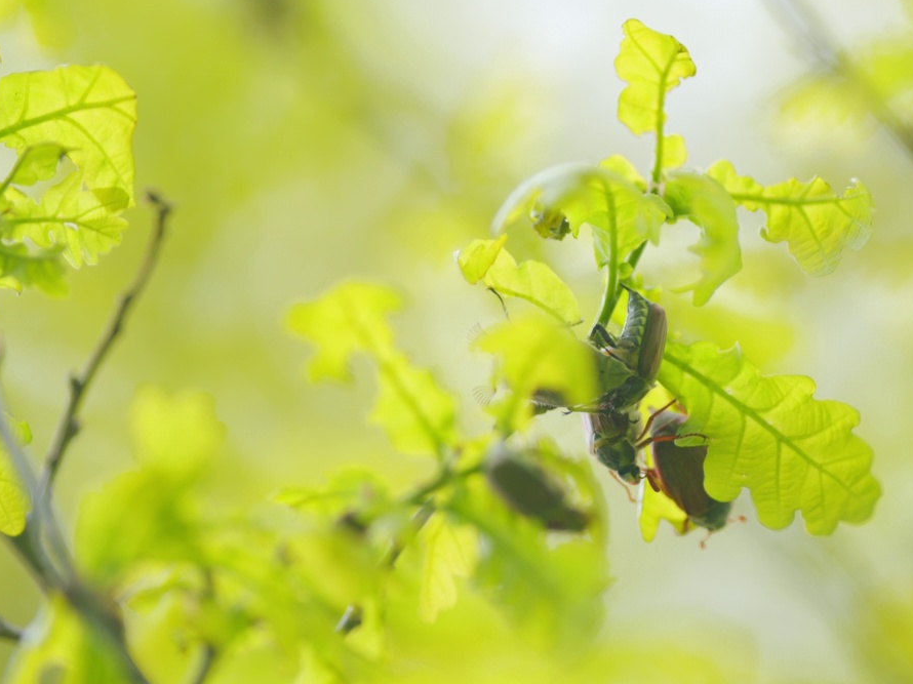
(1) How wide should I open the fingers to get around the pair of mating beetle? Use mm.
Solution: Approx. 17 mm.
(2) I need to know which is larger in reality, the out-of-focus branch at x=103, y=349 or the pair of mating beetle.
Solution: The out-of-focus branch.
